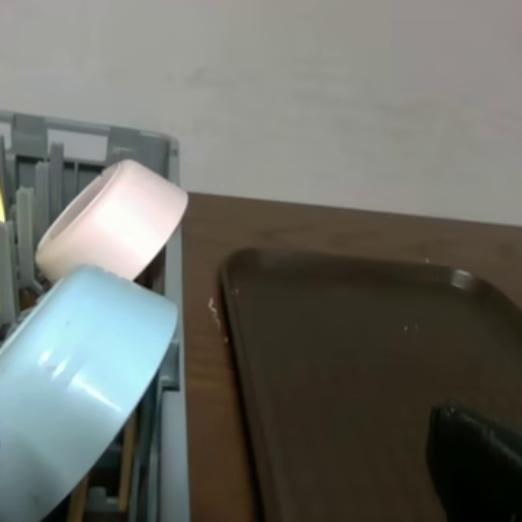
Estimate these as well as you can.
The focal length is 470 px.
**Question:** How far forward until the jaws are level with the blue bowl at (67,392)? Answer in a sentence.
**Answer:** The forward distance from the fingertips along the gripper's axis to the blue bowl is 0.052 m.

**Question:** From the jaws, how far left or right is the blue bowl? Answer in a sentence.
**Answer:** Measured left/right from the fingertips, the blue bowl sits 0.046 m to the left.

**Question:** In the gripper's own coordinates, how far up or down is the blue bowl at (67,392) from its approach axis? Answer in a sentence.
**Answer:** For the arm to point straight at the blue bowl at (67,392), its up/down shift in the gripper's own frame is 0.036 m down.

